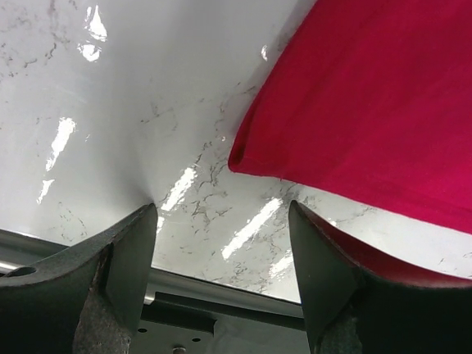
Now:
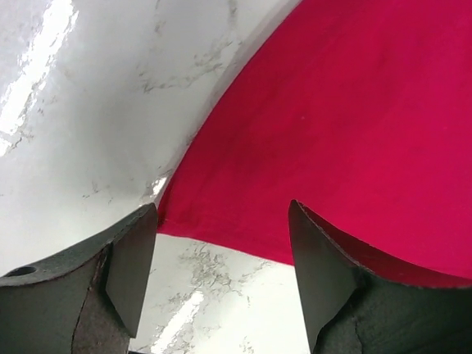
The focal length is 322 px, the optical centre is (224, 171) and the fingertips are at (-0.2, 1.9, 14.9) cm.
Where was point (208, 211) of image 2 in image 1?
[300, 147]
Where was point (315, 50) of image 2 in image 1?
out of view
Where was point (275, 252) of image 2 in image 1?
[386, 200]
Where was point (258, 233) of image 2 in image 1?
[366, 175]
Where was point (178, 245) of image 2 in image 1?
[259, 184]
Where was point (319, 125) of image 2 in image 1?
out of view
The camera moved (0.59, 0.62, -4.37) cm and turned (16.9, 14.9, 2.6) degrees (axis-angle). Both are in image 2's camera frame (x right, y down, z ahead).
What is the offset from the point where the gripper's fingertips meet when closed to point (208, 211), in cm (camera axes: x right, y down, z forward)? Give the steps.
Same point in image 1: (300, 147)
Lens distortion: small
With the camera's turn undone = (300, 147) rotated by (-16.9, -14.9, -2.6) degrees = (216, 242)
Parallax in y = 242 - 211 = 31 px
Pixels from centre = 242 - 171 = 71 px
Depth = (focal length * move down - pixels from centre * move ahead) / parallax = (322 * 0.62 - 71 * (-4.37)) / 31 = (199.64 - (-310.27)) / 31 = 509.91 / 31 = 16.4 cm
Right of the camera = (x - centre x) * depth / focal length = (208 - 224) * 16.4 / 322 = -0.8 cm
Down from the camera = (y - centre y) * depth / focal length = (211 - 171) * 16.4 / 322 = 2.0 cm
From the fingertips = (right, down, depth) - fingertips = (-0.8, 2.0, 16.4) - (-0.2, 1.9, 14.9) = (-0.6, 0.1, 1.5) cm
Between the fingers? maybe
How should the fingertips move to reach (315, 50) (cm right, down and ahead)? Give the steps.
Same point in image 1: out of view, so can't triangulate
Estimated depth ~ 14.9 cm
Right of the camera = (x - centre x) * depth / focal length = (315 - 224) * 14.9 / 322 = 4.2 cm
Down from the camera = (y - centre y) * depth / focal length = (50 - 171) * 14.9 / 322 = -5.6 cm
From the fingertips = (right, down, depth) - fingertips = (4.2, -5.6, 14.9) - (-0.2, 1.9, 14.9) = (4.4, -7.5, 0.0) cm
Between the fingers? no
